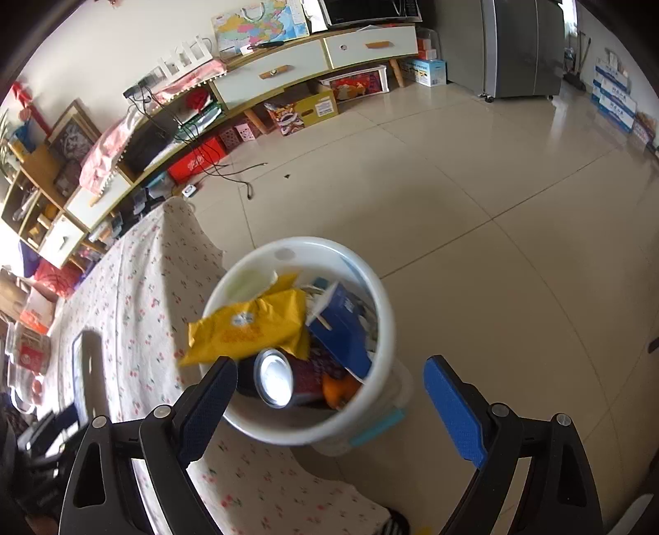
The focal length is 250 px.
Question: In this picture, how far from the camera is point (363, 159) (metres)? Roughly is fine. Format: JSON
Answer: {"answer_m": 0.75}

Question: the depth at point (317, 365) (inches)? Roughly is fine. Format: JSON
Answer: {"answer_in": 8}

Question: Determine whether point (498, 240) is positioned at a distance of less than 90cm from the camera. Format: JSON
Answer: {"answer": true}

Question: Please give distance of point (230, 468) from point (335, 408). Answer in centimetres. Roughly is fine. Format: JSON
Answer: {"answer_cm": 11}

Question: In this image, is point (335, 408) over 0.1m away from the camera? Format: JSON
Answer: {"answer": true}

